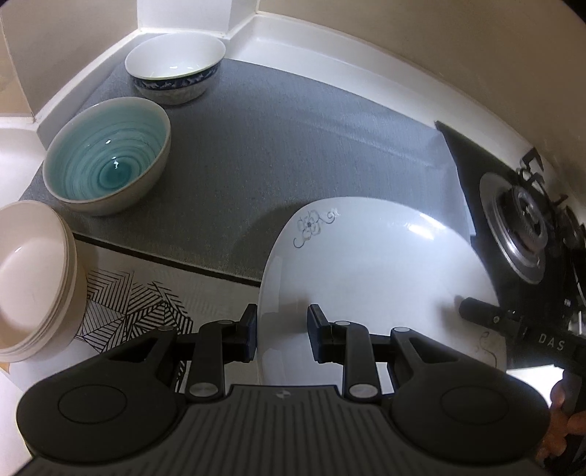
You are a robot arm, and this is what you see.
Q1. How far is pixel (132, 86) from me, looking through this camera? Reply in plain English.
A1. The camera depth at pixel (132, 86) is 27.4 centimetres.

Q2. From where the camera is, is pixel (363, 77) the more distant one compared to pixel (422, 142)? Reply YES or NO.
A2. YES

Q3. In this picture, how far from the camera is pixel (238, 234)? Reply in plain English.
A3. By my estimate, pixel (238, 234) is 22.1 centimetres from the camera.

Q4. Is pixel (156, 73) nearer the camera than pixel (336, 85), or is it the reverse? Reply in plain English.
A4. Of pixel (156, 73) and pixel (336, 85), the lower depth value goes to pixel (156, 73).

